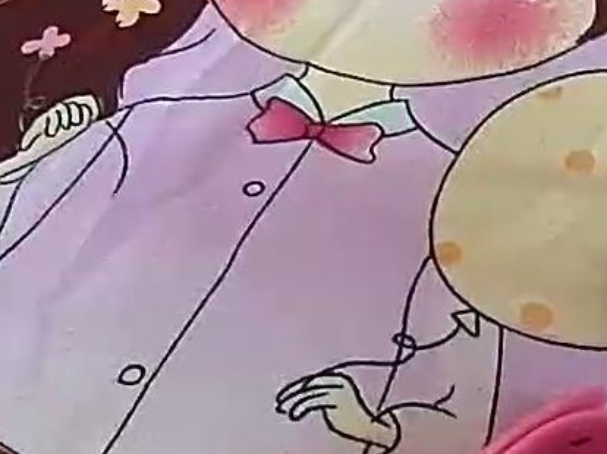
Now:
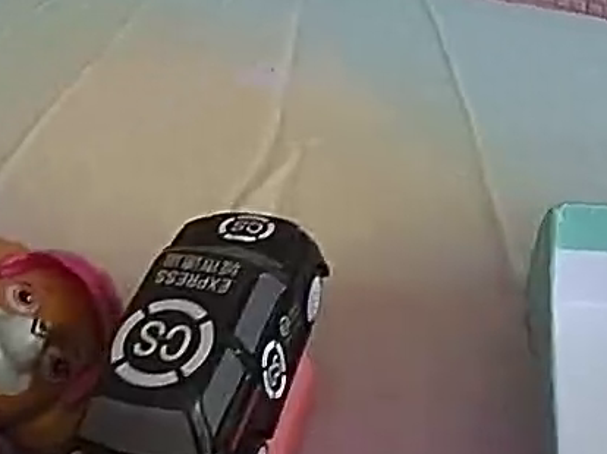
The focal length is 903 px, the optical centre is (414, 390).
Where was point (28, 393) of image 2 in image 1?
out of view
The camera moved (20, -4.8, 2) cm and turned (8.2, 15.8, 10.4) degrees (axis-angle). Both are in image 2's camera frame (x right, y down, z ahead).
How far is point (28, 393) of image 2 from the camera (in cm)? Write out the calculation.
In image 1: out of view, so can't triangulate
Depth ≈ 16.2 cm
